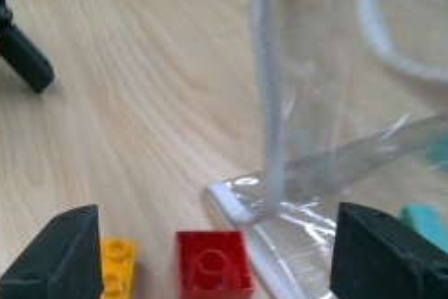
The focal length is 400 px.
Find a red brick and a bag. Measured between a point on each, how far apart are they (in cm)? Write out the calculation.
Red brick: pixel (213, 268), depth ~ 18.0 cm
Bag: pixel (366, 166), depth ~ 25.2 cm
Difference across the image ~ 11.6 cm
Depth difference = 25.2 - 18.0 = 7.2 cm
Total distance = sqrt(difference across the image**2 + depth difference**2) = sqrt(11.6**2 + 7.2**2) = 13.7 cm
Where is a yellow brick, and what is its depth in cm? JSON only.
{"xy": [119, 281], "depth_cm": 16.5}
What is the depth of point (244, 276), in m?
0.172
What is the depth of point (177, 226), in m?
0.212
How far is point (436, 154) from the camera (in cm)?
26.0
